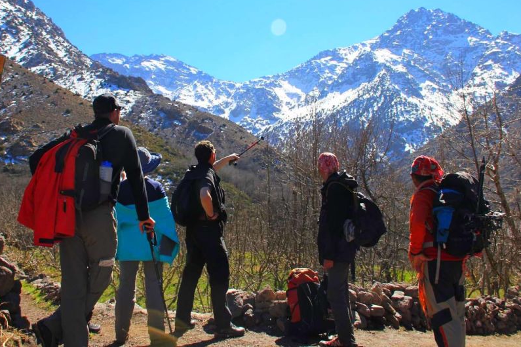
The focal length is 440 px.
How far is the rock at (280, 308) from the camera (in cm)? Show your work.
Endpoints: (269, 309), (288, 309)
True span ≈ 23.4 cm
Span in pixels = 288 − 269 = 19 px
Depth = focal length × true span ÷ span in pixels = 440 × 23.4 ÷ 19 = 541.9 cm
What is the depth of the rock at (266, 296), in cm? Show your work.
Endpoints: (255, 296), (276, 296)
True span ≈ 25.8 cm
Span in pixels = 276 − 255 = 21 px
Depth = focal length × true span ÷ span in pixels = 440 × 25.8 ÷ 21 = 540.6 cm
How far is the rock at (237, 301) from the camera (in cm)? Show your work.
Endpoints: (237, 289), (232, 318)
True span ≈ 36.8 cm
Span in pixels = √((237 − 232)² + (318 − 289)²) = 29 px
Depth = focal length × true span ÷ span in pixels = 440 × 36.8 ÷ 29 = 558.3 cm
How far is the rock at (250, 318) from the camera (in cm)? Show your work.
Endpoints: (247, 308), (251, 329)
True span ≈ 26.1 cm
Span in pixels = √((251 − 247)² + (329 − 308)²) = 21 px
Depth = focal length × true span ÷ span in pixels = 440 × 26.1 ÷ 21 = 546.9 cm
